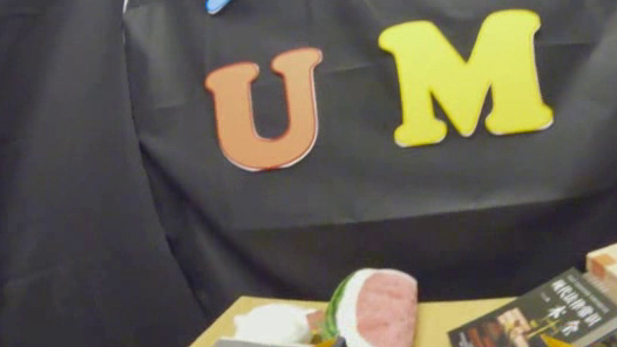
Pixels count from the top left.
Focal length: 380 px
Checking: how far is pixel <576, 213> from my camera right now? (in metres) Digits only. 0.672
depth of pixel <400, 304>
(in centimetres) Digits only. 61.2
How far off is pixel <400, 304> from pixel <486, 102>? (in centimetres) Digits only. 51.9
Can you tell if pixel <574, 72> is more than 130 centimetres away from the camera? no
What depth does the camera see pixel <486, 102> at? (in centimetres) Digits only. 74.5
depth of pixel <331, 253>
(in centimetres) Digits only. 93.0
